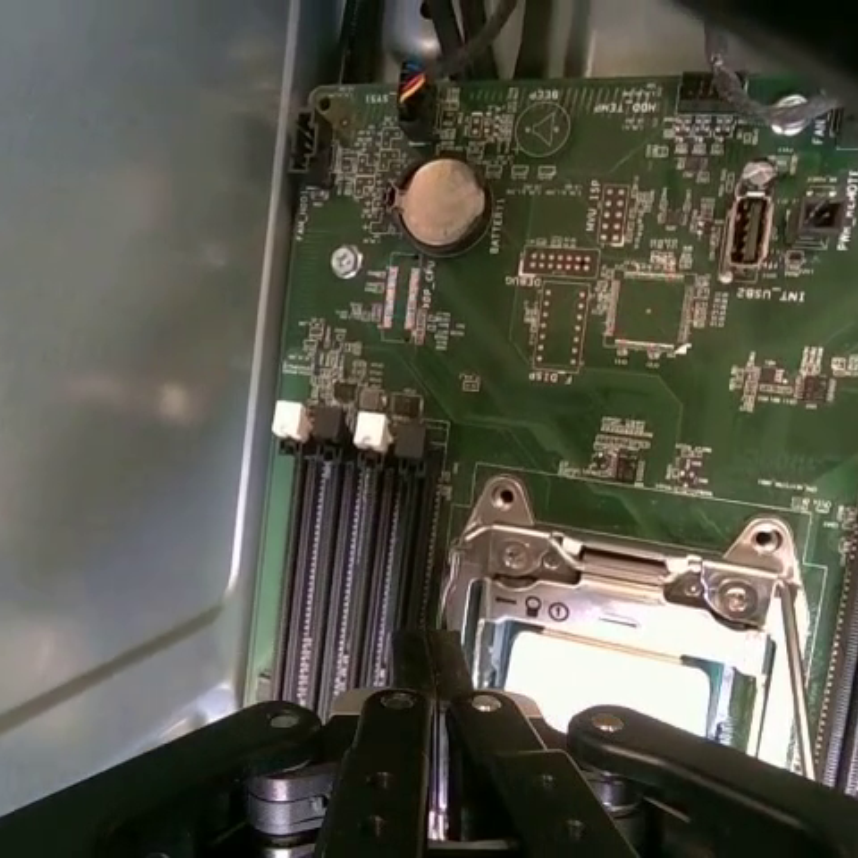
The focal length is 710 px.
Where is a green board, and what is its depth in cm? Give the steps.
Position in the image: (774, 388)
Edges: (570, 525), (678, 78)
Span in pixels = √((678 - 570)² + (525 - 78)²) = 460 px
Real span ≈ 9.9 cm
Distance from the camera = focal length × real span / span in pixels = 710 × 9.9 / 460 = 15.3 cm
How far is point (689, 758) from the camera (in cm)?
9.5
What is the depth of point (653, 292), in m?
0.152
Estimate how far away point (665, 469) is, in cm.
15.3
